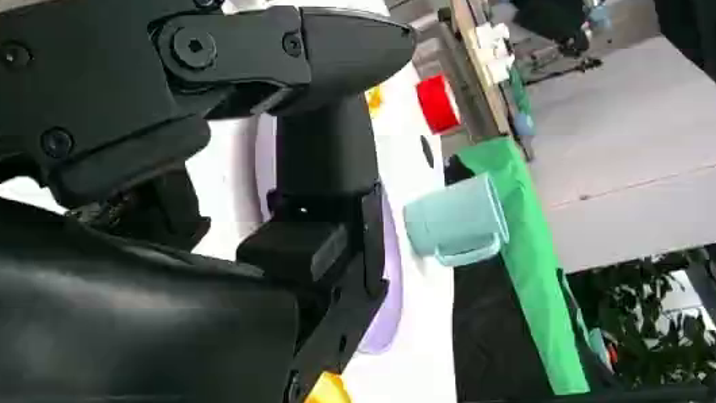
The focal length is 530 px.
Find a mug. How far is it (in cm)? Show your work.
Position in the image: (455, 223)
Edges: (443, 186), (469, 263)
Apparent size = sqrt((469 - 443)^2 + (263 - 186)^2) = 81 px
True size: about 9.0 cm
Depth = focal length * true size / apparent size = 530 * 9.0 / 81 = 58.9 cm
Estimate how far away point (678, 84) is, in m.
2.726
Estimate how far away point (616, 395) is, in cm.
70.5
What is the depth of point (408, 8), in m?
2.135
